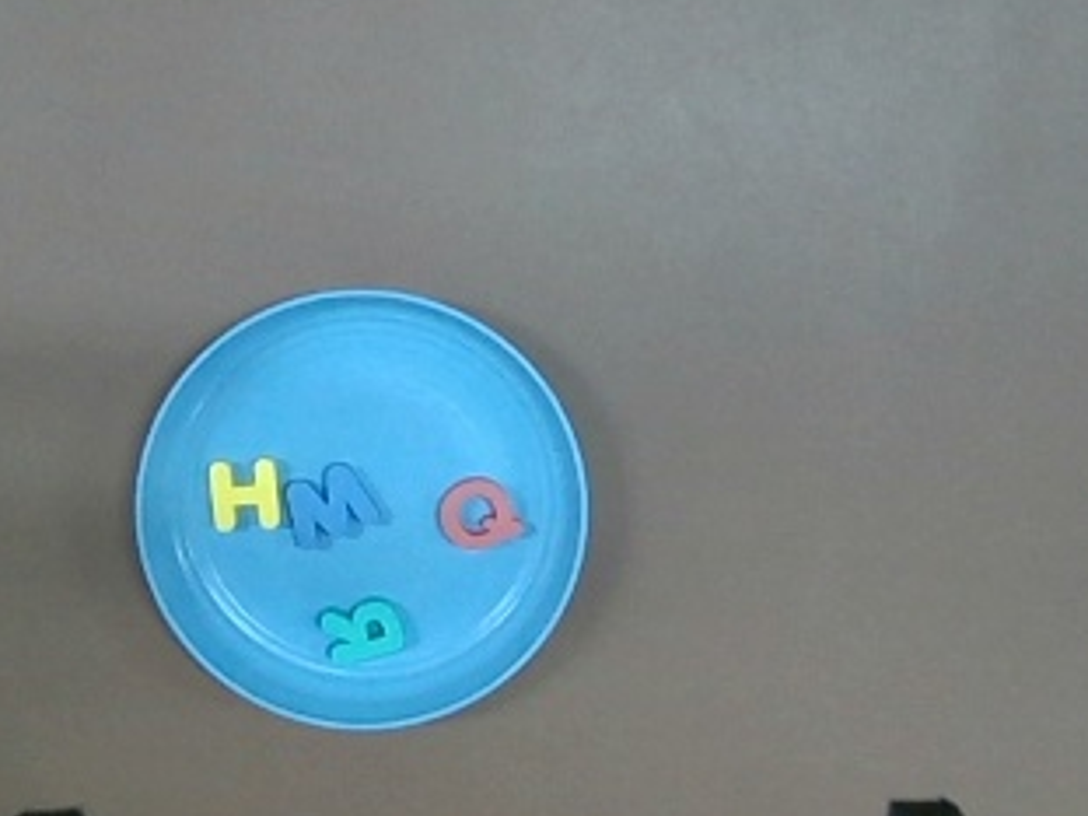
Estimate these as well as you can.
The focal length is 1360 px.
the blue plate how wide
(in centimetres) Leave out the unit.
19.8
